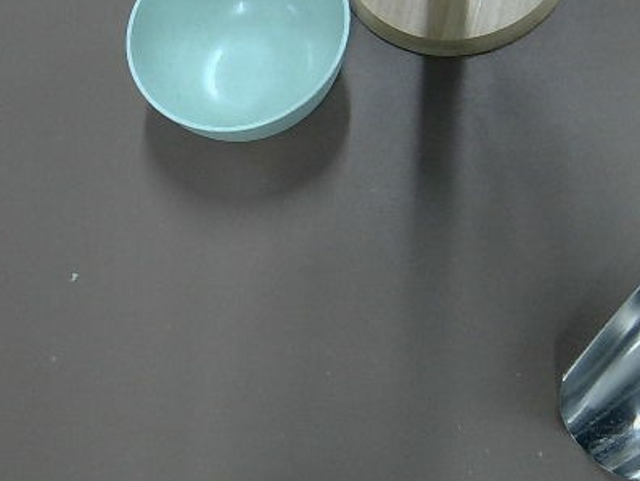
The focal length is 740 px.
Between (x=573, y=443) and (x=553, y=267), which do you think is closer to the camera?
(x=573, y=443)

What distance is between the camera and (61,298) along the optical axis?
0.465m

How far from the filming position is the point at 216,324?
0.447 m

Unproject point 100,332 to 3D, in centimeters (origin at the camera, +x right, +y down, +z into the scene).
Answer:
(-13.6, 5.7, 45.6)

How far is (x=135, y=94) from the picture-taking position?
50.0 centimetres

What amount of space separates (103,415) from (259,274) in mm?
127

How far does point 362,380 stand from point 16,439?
0.214m

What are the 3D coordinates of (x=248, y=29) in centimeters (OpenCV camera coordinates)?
(-4.7, -13.8, 48.7)

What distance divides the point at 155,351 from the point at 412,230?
172mm

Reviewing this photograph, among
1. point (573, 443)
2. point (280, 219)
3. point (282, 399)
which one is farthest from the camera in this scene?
point (280, 219)

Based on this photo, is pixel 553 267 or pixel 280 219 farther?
pixel 280 219

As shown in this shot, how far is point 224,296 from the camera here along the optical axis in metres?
0.452

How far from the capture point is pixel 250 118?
46.8cm

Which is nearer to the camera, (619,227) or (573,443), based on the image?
(573,443)

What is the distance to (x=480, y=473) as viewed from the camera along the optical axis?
40.4 centimetres

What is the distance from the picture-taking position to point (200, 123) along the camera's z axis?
459mm

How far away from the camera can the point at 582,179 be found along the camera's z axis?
0.443 m

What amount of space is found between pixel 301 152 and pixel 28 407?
9.13 inches

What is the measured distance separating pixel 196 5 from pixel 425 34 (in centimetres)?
14.6

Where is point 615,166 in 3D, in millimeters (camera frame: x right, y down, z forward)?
(172, -43, 443)

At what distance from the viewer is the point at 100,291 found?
463 millimetres

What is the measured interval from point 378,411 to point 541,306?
109 millimetres

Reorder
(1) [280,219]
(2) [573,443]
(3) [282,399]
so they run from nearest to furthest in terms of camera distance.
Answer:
(2) [573,443]
(3) [282,399]
(1) [280,219]
